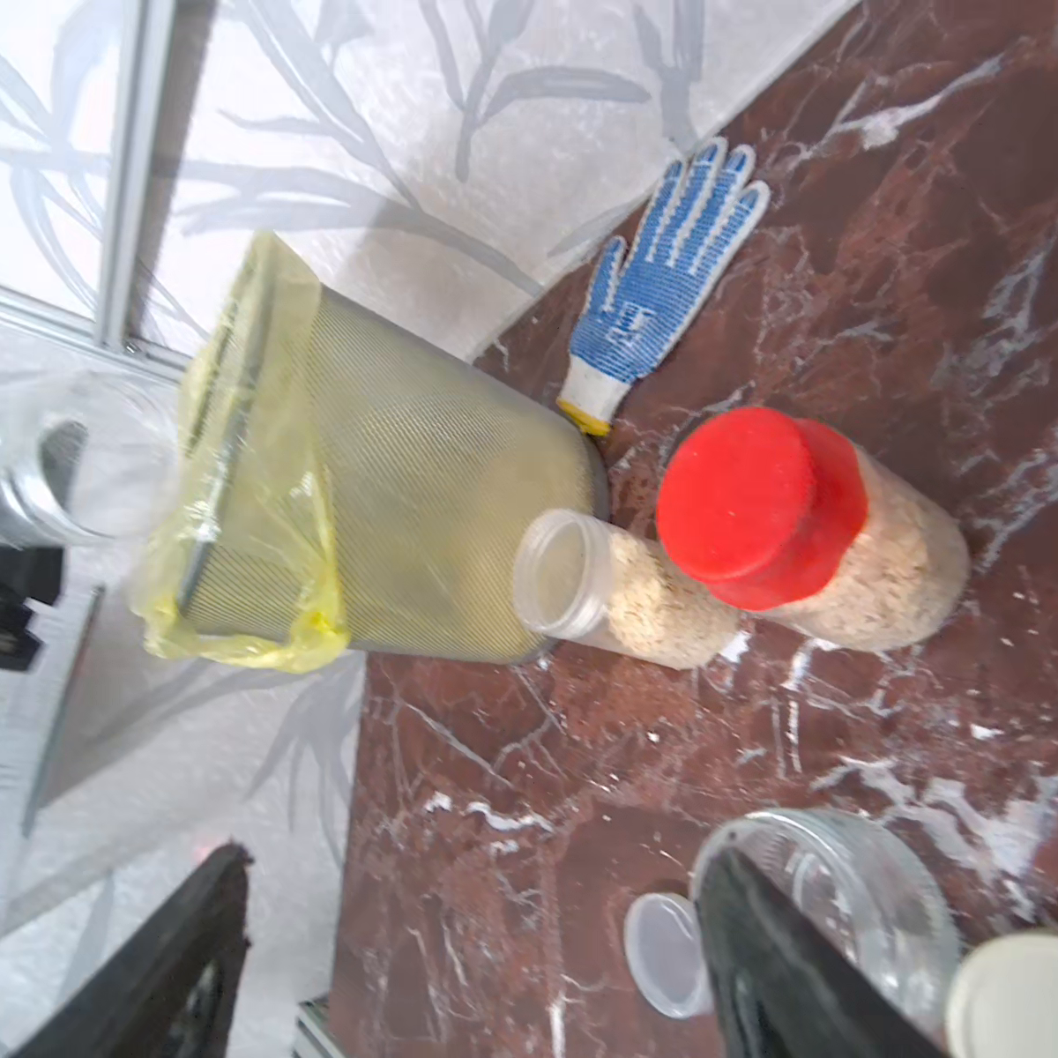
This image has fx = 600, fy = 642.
> How long is the red-capped jar at [808, 538], as best you can tell? (in m) Return JSON.
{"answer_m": 0.130}
> distance from camera to the red-capped jar at [808, 538]? (in m) Return JSON.
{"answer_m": 0.204}
